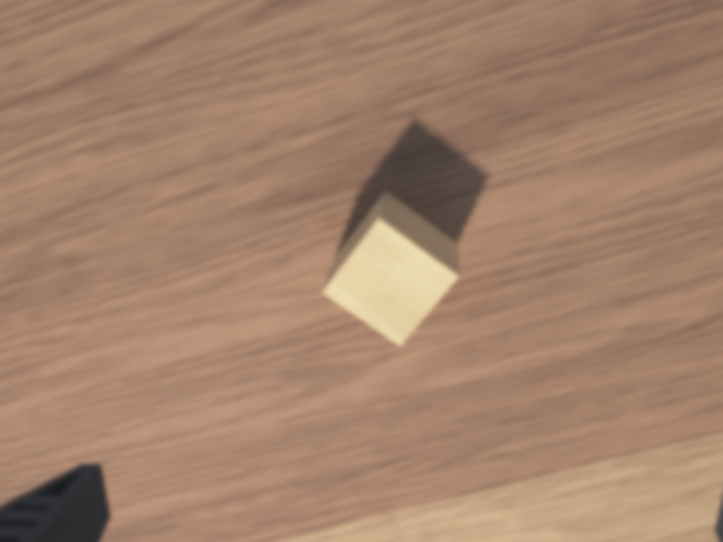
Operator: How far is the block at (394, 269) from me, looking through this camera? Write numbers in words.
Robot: nine inches
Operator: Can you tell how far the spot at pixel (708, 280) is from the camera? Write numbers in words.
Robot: ten inches
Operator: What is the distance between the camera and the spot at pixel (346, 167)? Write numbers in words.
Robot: ten inches
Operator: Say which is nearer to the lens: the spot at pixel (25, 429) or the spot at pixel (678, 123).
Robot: the spot at pixel (678, 123)
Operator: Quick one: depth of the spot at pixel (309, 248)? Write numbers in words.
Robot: ten inches
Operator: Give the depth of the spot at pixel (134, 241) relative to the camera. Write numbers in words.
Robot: ten inches
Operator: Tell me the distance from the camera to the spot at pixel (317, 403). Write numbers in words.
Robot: eleven inches
